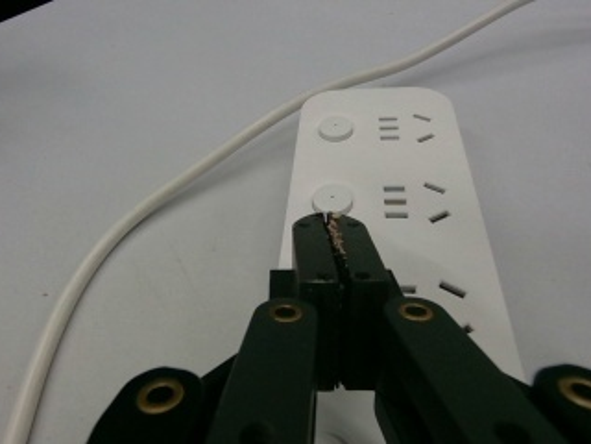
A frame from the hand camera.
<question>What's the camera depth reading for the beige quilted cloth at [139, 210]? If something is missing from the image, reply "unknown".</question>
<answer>unknown</answer>
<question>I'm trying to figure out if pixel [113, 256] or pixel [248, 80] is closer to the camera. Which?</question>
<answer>Pixel [113, 256].</answer>
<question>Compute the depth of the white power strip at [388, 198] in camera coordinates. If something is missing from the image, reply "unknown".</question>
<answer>About 14.2cm.</answer>
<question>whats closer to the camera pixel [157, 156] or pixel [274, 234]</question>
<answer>Pixel [274, 234].</answer>
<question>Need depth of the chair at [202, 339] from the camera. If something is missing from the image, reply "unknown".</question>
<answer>unknown</answer>
